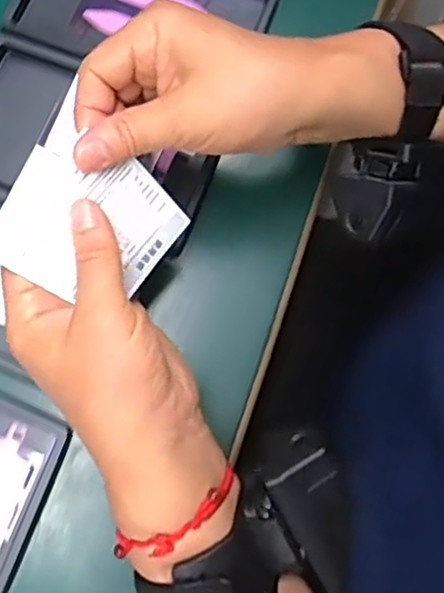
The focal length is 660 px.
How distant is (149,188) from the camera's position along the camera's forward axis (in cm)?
32.0

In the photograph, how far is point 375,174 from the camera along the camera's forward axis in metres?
0.33

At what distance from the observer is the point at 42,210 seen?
0.37m

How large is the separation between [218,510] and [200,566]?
0.02m

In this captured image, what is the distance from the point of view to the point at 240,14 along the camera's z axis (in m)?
0.42

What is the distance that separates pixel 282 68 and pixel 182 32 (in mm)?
46

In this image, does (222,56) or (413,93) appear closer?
(222,56)

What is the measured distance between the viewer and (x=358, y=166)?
0.34m

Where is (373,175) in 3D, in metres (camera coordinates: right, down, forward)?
(0.071, -0.059, 0.328)

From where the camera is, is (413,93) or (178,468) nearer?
(178,468)

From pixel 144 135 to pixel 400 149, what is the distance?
119mm

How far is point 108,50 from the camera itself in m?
0.29

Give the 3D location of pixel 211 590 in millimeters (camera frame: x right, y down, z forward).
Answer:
(-6, 113, 281)

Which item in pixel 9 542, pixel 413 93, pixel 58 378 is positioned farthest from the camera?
pixel 9 542

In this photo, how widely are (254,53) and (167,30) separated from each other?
4.0 centimetres

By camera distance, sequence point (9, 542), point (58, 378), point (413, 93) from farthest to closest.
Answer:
point (9, 542)
point (413, 93)
point (58, 378)

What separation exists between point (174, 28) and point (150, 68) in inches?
0.84

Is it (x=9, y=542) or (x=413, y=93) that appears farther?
(x=9, y=542)

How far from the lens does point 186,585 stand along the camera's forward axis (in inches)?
11.25

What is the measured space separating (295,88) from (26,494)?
248 millimetres

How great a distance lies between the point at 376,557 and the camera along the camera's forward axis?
0.29 metres

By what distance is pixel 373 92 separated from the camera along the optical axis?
0.30 metres

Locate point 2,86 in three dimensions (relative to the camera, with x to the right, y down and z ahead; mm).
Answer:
(-139, -133, 393)
